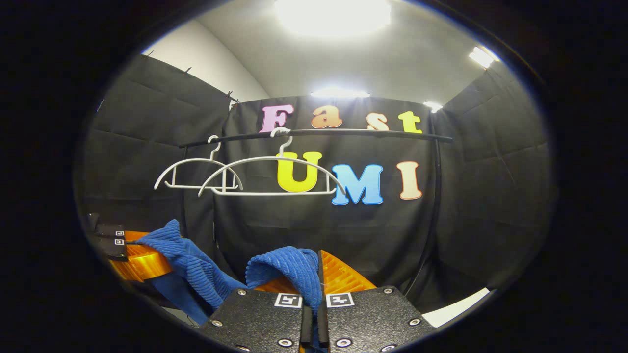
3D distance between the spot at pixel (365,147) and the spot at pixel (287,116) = 64.4 cm
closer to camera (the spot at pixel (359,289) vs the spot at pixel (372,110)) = the spot at pixel (359,289)
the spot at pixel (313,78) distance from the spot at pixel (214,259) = 313.9 cm
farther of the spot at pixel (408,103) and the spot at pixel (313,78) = the spot at pixel (313,78)
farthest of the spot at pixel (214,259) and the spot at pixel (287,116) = the spot at pixel (287,116)
